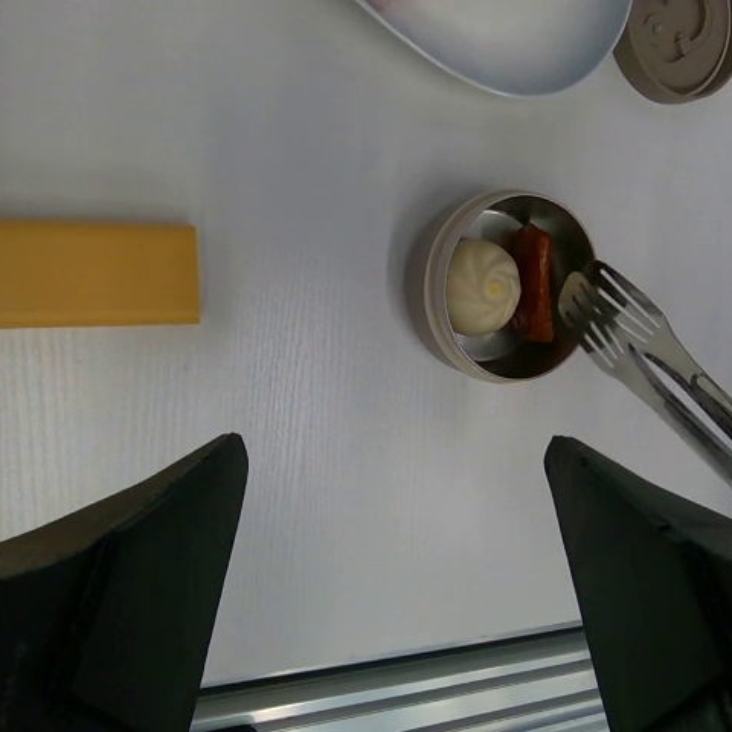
1. How far is it, along the gripper's heading, from the fingertips to the lid at (682, 46)? Report lengths in cm. Tell me briefly.
I'd say 37.3 centimetres.
2. Left or right of the claw is the lid at (682, 46)? Tell me briefly.
The answer is right.
